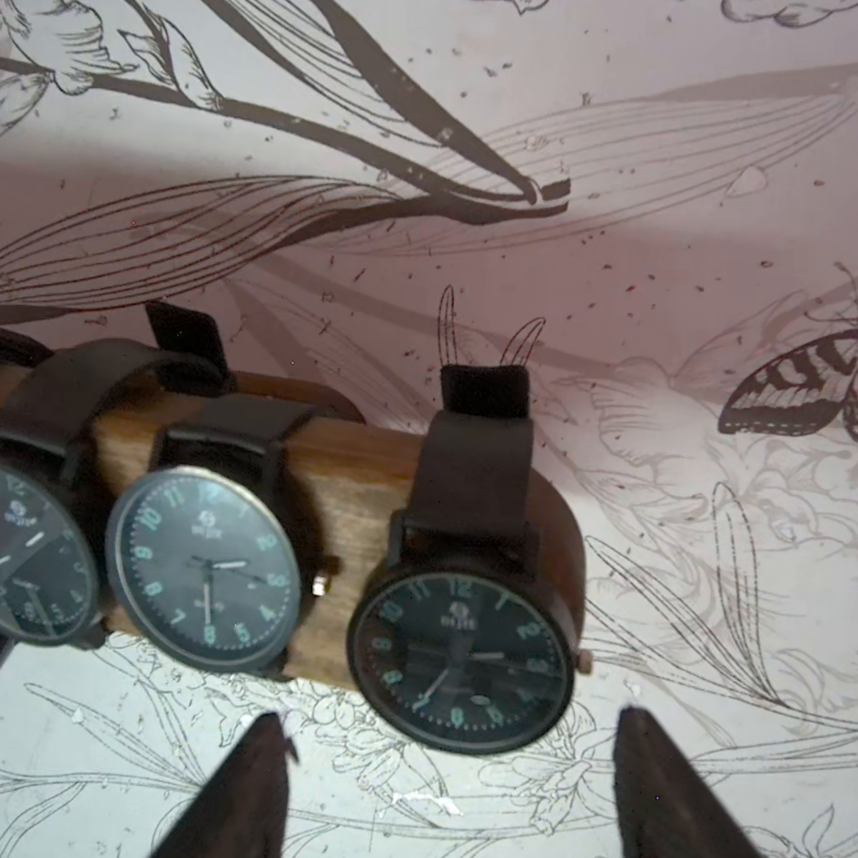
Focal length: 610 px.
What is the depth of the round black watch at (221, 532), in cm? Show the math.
Actual size ≈ 4.0 cm
Edges: (107, 532), (316, 532)
Size in pixels = 316 - 107 = 209 px
Distance = focal length × actual size / size in pixels = 610 × 4.0 / 209 = 11.7 cm
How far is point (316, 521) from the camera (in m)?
0.114
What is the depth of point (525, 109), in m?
0.190
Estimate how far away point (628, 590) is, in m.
0.189
